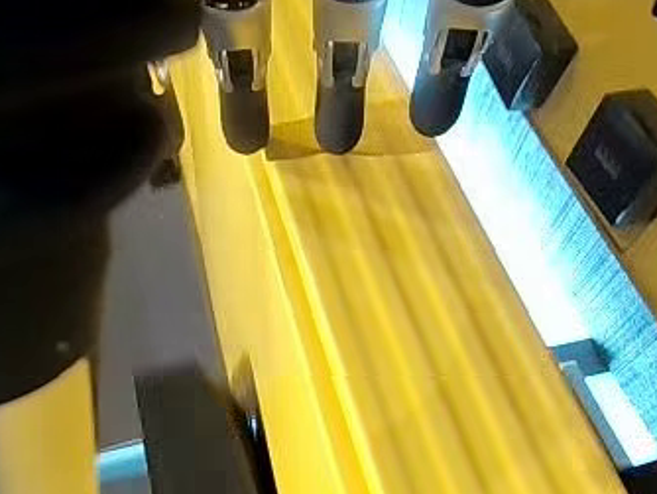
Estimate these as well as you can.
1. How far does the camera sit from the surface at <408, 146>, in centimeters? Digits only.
18.2
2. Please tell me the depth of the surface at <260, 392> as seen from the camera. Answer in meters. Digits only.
0.211
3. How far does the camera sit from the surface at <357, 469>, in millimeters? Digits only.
140
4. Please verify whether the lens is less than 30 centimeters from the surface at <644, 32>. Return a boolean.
false
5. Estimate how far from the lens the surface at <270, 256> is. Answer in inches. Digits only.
6.7
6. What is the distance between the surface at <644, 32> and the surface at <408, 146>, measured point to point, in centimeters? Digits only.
54.9
